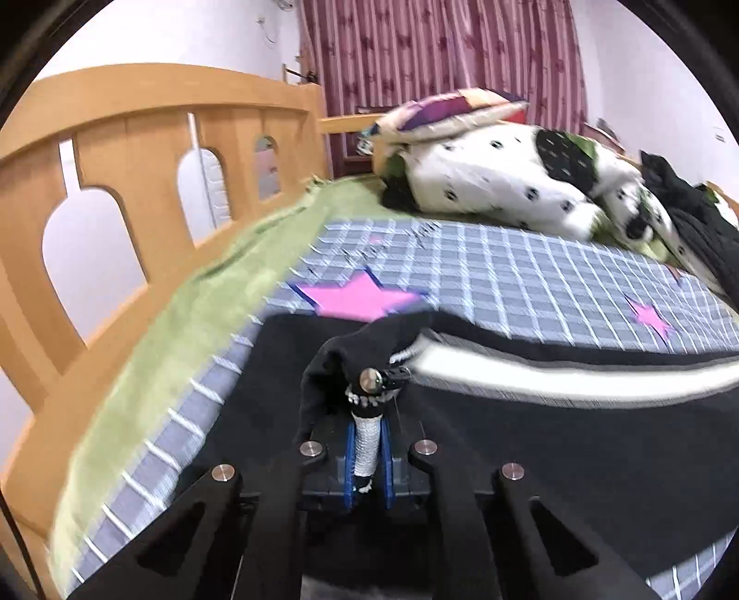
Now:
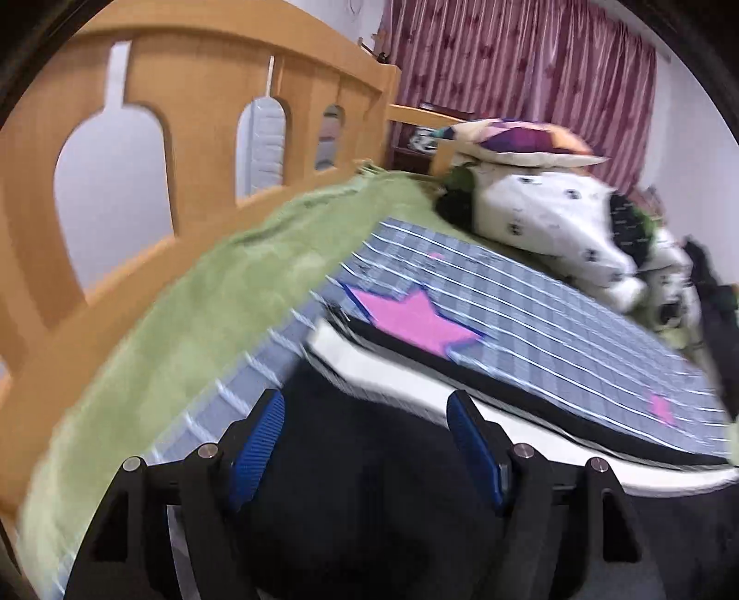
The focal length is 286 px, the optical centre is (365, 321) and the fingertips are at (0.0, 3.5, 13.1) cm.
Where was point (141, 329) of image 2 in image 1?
[133, 359]
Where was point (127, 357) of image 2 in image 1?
[124, 381]
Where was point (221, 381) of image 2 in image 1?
[195, 379]
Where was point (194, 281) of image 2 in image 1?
[169, 314]
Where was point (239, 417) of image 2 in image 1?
[212, 403]
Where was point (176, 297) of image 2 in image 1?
[157, 329]
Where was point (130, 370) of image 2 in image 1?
[128, 390]
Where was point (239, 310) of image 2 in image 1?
[207, 326]
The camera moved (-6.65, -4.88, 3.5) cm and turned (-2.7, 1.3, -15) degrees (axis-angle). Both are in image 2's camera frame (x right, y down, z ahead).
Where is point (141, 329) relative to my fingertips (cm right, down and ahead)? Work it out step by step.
In image 1: (133, 359)
Lens distortion: too large to triangulate
Estimated depth ≈ 21.7 cm
Right of the camera ≈ -22.0 cm
Down from the camera ≈ 0.8 cm
Offset = (right, down, depth) − fingertips = (-22.0, 0.8, 21.7) − (0.0, 3.5, 13.1) = (-22.0, -2.7, 8.6) cm
Between the fingers? no
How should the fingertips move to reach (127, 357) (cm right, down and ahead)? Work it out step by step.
In image 1: (124, 381)
Lens distortion: too large to triangulate
Estimated depth ≈ 19.1 cm
Right of the camera ≈ -21.7 cm
Down from the camera ≈ 3.3 cm
Offset = (right, down, depth) − fingertips = (-21.7, 3.3, 19.1) − (0.0, 3.5, 13.1) = (-21.7, -0.2, 6.0) cm
Between the fingers? no
